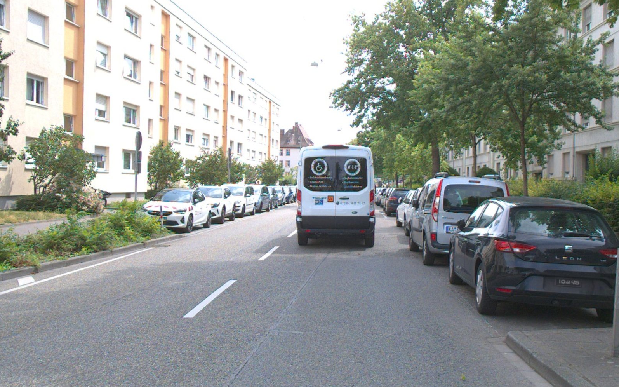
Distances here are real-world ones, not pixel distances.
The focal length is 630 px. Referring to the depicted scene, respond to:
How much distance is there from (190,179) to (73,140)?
21.2m

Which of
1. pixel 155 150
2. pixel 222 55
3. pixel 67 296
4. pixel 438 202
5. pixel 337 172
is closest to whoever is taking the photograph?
pixel 67 296

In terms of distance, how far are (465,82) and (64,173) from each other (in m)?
17.2

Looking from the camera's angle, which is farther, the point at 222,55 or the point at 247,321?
the point at 222,55

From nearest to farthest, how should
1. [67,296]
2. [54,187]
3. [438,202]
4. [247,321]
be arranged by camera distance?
[247,321], [67,296], [438,202], [54,187]

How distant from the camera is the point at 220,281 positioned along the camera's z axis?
988 centimetres

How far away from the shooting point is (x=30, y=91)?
96.2ft

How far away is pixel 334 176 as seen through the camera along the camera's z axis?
15027mm

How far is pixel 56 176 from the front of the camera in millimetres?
28134

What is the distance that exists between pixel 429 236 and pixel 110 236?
7.44m

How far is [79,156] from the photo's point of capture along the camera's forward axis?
93.4 ft

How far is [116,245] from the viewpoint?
1574 centimetres

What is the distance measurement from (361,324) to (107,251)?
30.4 ft

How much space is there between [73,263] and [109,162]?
80.5 feet

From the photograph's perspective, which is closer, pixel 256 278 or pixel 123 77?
pixel 256 278

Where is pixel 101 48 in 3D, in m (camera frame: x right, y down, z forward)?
(-11.73, -7.77, 35.41)

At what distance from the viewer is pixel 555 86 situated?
81.8 feet

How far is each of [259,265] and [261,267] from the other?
24cm

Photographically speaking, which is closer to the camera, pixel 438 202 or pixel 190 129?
pixel 438 202

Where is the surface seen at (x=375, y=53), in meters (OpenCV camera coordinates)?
(5.17, -10.45, 48.89)

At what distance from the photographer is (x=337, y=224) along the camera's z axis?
15.0m

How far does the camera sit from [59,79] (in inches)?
1213

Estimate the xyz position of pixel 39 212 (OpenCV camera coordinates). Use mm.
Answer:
(-10995, 749, 25729)
